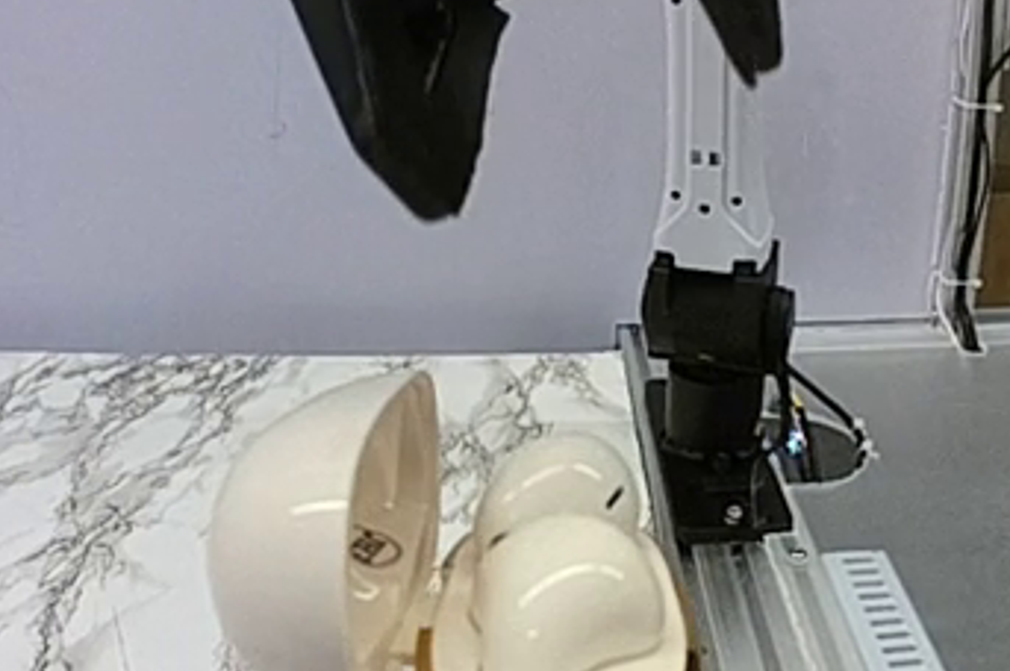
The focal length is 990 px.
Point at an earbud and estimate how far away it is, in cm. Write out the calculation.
Location: (566, 604)
Endpoints: (471, 614), (658, 588)
Size in the image = √((658 − 471)² + (614 − 588)²) = 189 px
Actual size ≈ 1.4 cm
Depth = focal length × actual size ÷ size in the image = 990 × 1.4 ÷ 189 = 7.3 cm
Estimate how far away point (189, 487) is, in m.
0.588
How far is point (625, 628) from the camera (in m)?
0.069
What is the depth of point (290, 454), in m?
0.077
